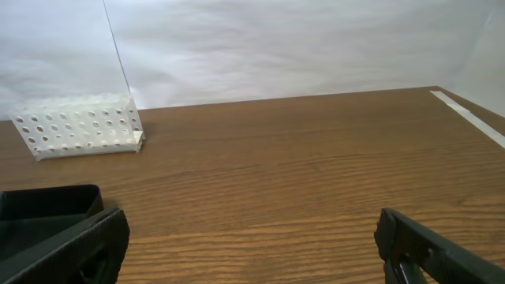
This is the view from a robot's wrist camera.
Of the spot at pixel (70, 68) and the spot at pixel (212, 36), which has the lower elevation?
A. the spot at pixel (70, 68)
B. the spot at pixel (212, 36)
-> A
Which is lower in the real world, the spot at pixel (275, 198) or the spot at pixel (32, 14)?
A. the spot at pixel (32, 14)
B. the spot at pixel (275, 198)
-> B
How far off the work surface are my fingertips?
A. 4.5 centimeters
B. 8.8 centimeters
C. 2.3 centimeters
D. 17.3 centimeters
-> D
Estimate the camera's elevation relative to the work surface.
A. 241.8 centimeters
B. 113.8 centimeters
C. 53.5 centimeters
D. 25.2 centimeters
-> D
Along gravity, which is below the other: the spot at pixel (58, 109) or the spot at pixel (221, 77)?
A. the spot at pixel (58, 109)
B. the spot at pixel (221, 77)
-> B
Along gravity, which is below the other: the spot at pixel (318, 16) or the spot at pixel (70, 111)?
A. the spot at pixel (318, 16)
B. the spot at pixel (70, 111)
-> B
